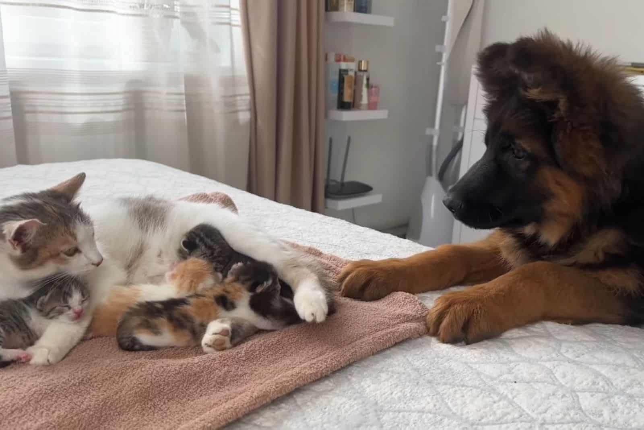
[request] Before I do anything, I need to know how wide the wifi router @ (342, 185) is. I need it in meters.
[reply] about 0.2 meters
